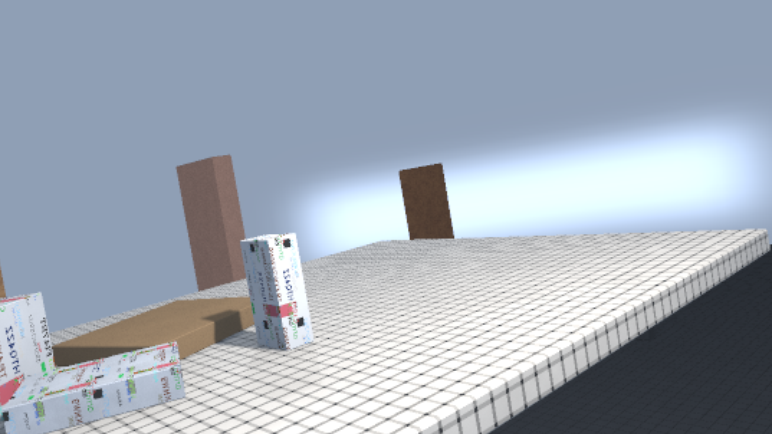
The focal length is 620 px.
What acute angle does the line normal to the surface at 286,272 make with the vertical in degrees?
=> 90°
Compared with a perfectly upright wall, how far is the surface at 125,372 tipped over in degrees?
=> 88°
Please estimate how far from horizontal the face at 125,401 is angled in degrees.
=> 90°
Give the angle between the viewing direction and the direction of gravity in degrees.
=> 85°
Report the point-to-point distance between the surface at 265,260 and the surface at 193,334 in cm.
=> 12.8 cm
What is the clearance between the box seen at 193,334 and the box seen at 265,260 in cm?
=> 6.3 cm
